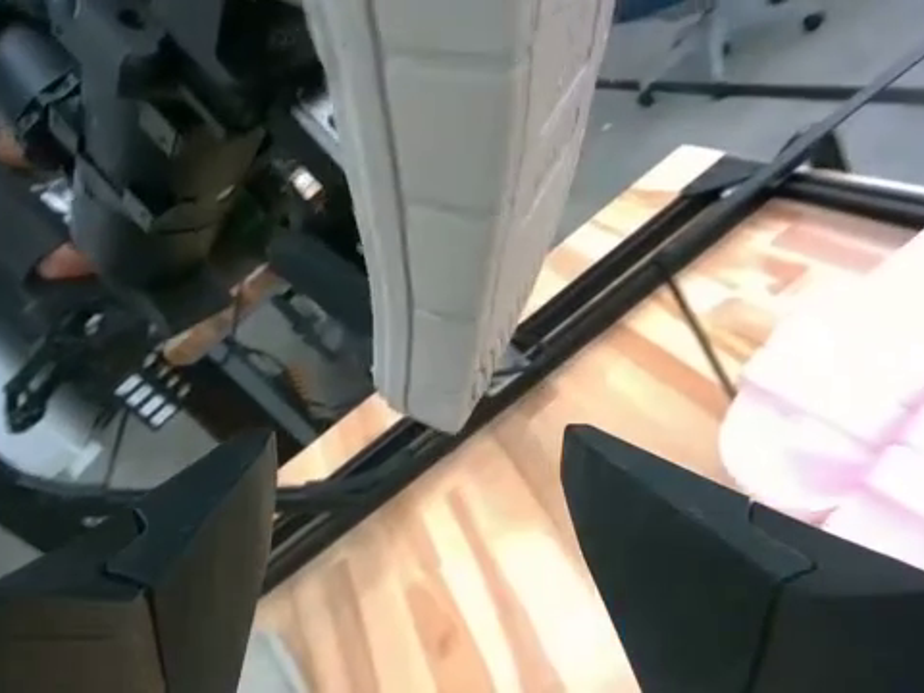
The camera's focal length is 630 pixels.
Q1. Were the two exactly the same model, which would appear tinier in this gripper's view, the pink slide at pixel <855, 443> or the shelved grey slide at pixel <462, 76>?
A1. The pink slide.

Q2. Trimming the image upward from its lower edge, which of the shelved grey slide at pixel <462, 76> or the pink slide at pixel <855, 443> is the first to be trimmed off?
A2. The pink slide.

Q3. After trading the spots of the shelved grey slide at pixel <462, 76> and the pink slide at pixel <855, 443>, which way would the shelved grey slide at pixel <462, 76> have moved in the picture, left or right?
A3. Right.

Q4. If the pink slide at pixel <855, 443> were mistakenly moved to exactly where the shelved grey slide at pixel <462, 76> is, would it shift to the left or right?
A4. Left.

